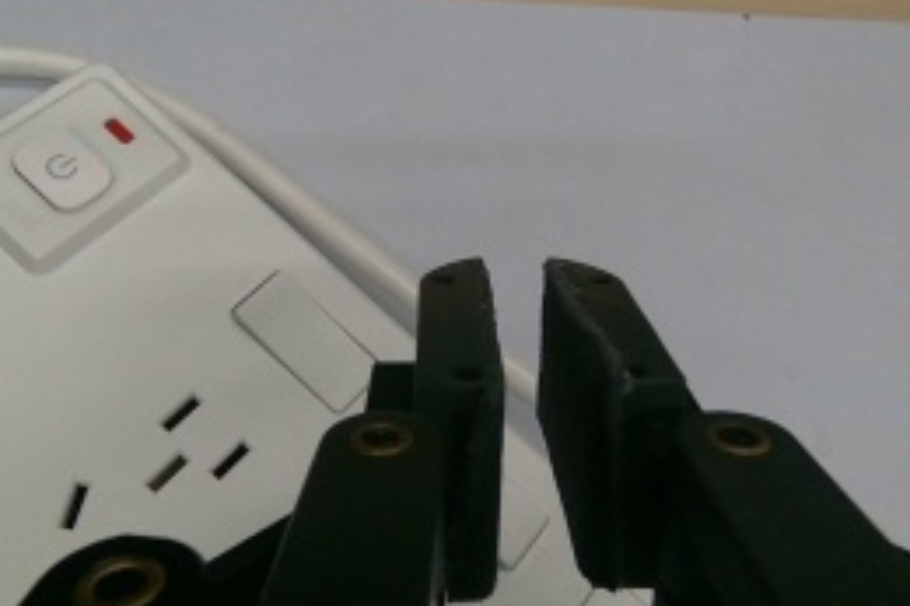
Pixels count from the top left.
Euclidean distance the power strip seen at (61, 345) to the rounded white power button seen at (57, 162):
3.7 cm
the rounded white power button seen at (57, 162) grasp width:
1.7 cm
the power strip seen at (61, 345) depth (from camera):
13.8 cm
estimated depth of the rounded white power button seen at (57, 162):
14.8 cm
